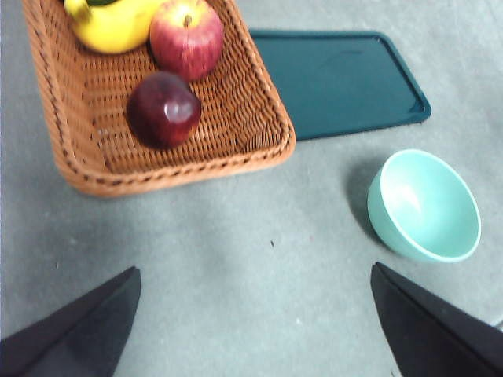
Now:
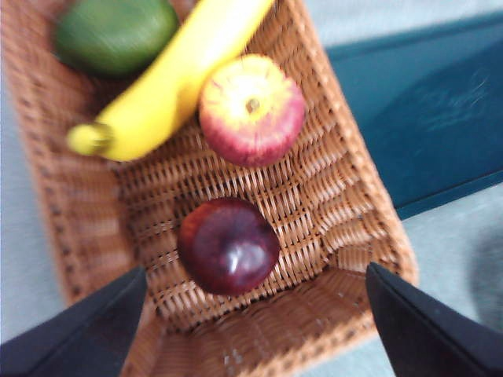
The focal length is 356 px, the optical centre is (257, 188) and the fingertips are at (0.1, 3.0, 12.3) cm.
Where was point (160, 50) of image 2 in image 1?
out of view
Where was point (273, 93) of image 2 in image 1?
[201, 13]
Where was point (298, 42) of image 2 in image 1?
[222, 3]
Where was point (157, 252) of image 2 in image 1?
[110, 125]
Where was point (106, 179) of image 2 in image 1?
[77, 68]
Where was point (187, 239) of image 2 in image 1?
[135, 92]
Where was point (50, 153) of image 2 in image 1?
[44, 15]
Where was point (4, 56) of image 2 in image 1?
out of view
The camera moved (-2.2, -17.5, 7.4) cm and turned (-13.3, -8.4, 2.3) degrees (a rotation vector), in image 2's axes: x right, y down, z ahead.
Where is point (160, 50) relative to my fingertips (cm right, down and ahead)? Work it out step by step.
In image 1: out of view, so can't triangulate
Depth by eye ≈ 24.7 cm
Right of the camera = (x − centre x) × depth ÷ focal length = (160 − 257) × 24.7 ÷ 356 = -6.7 cm
Down from the camera = (y − centre y) × depth ÷ focal length = (50 − 188) × 24.7 ÷ 356 = -9.6 cm
From the fingertips = (right, down, depth) − fingertips = (-6.7, -9.6, 24.7) − (0.1, 3.0, 12.3) = (-6.8, -12.6, 12.4) cm
Between the fingers? no
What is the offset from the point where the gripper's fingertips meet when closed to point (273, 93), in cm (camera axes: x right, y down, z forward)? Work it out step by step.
In image 1: (201, 13)
Lens distortion: small
Without the rotation = (201, 13) rotated by (13.3, 8.4, -2.3) degrees = (239, -100)
Disparity in y = -100 − 93 = -193 px
Pixels from centre = -100 − 188 = -288 px
Depth = (focal length × move down − pixels from centre × move ahead) ÷ disparity = (356 × (-17.5) − (-288) × 7.4) ÷ (-193) = (-6230 − (-2131.2)) ÷ (-193) = -4098.8 ÷ (-193) = 21.2 cm
Right of the camera = (x − centre x) × depth ÷ focal length = (273 − 257) × 21.2 ÷ 356 = 1.0 cm
Down from the camera = (y − centre y) × depth ÷ focal length = (93 − 188) × 21.2 ÷ 356 = -5.7 cm
From the fingertips = (right, down, depth) − fingertips = (1.0, -5.7, 21.2) − (0.1, 3.0, 12.3) = (0.9, -8.7, 8.9) cm
Between the fingers? no
